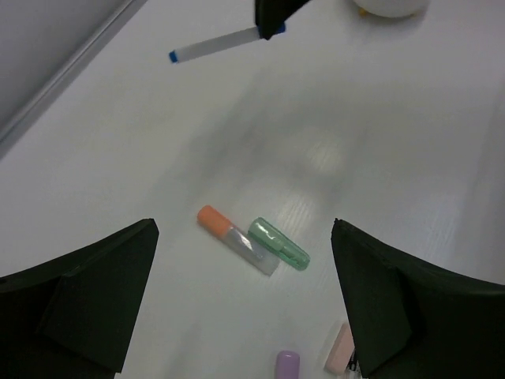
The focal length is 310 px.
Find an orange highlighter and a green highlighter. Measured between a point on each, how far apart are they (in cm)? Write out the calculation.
Orange highlighter: pixel (219, 227), depth ≈ 38.6 cm
Green highlighter: pixel (262, 230), depth ≈ 38.6 cm
Offset in the image plane ≈ 5.3 cm
Depth offset = 38.6 − 38.6 = 0.0 cm
Total distance = √(offset in the image plane² + depth offset²) = √(5.3² + 0.0²) = 5.3 cm
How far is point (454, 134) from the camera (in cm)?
44.2
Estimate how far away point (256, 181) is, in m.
0.422
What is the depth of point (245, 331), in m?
0.356
